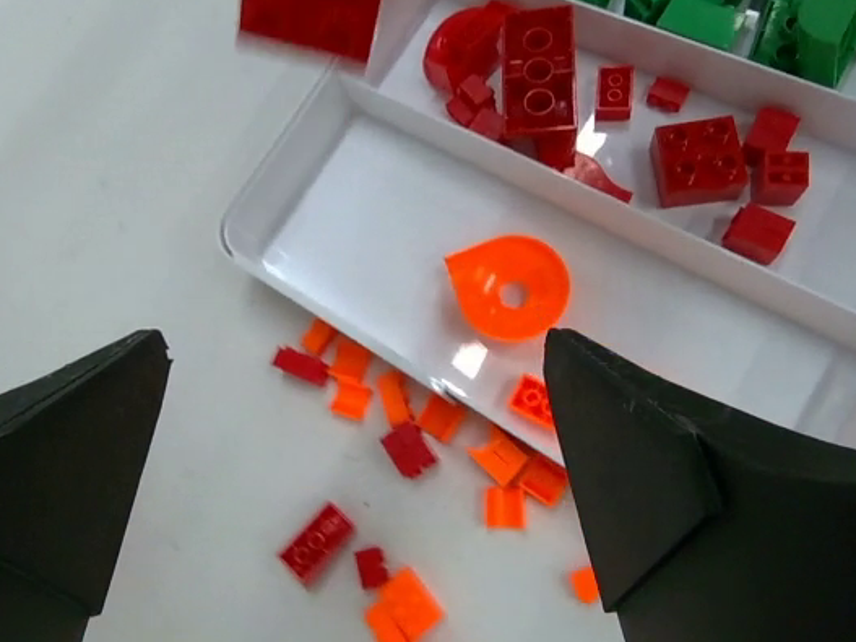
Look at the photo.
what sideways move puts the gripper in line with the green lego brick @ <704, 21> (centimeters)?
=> 14.8 cm to the right.
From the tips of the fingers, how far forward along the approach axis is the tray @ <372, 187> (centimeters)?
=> About 15.7 cm.
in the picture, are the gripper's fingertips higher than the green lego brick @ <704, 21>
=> No.
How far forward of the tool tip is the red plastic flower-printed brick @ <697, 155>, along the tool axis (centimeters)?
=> About 12.5 cm.
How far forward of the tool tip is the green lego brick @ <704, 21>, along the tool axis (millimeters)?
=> About 173 mm.
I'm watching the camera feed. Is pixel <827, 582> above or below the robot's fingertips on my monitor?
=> Below.
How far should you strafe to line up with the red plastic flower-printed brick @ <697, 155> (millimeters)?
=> 143 mm to the right.
